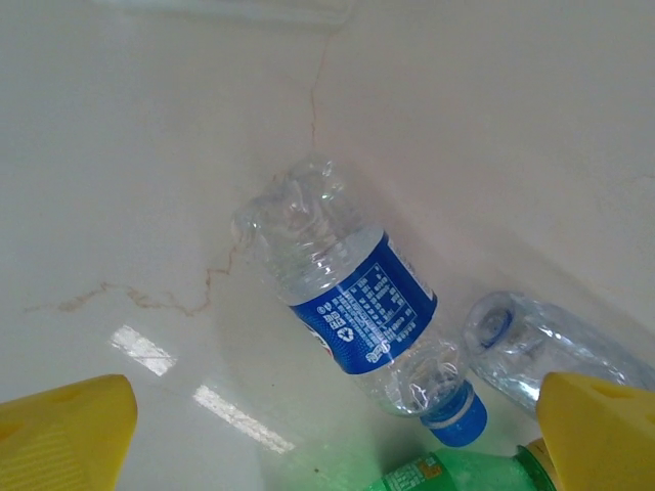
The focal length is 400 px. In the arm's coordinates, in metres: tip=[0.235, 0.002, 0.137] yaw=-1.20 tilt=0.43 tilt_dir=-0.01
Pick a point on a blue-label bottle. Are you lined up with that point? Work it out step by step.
Blue-label bottle: at (358, 308)
Where the gripper would land: (303, 320)
Gap right in the picture: about 0.021 m
Gap up in the picture: about 0.006 m
Picture right, in the arm's axes = (cos(yaw), sin(yaw)) = (cos(-1.20), sin(-1.20)) = (0.362, -0.932)
Picture up, in the arm's axes = (-sin(yaw), cos(yaw)) = (0.932, 0.362)
Move = gap right * picture right + gap up * picture up = 0.021 * (0.362, -0.932) + 0.006 * (0.932, 0.362) = (0.013, -0.017) m
Target = tip + move = (0.235, 0.002) + (0.013, -0.017) = (0.248, -0.015) m
Length of the move = sqrt(0.013^2 + (-0.017)^2) = 0.021 m
Lined up (within 0.02 m)? 0.021 >= 0.02, so no
